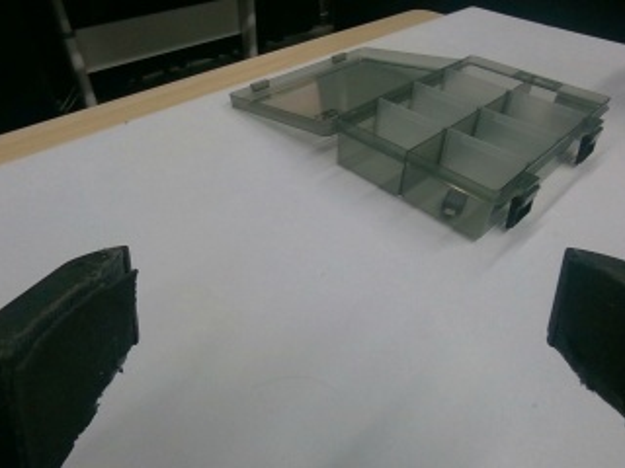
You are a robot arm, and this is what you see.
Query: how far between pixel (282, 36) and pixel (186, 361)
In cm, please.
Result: roughly 231.5 cm
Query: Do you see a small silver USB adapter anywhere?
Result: no
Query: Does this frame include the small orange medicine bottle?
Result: no
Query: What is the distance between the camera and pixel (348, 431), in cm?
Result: roughly 19.2 cm
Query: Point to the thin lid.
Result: (321, 86)
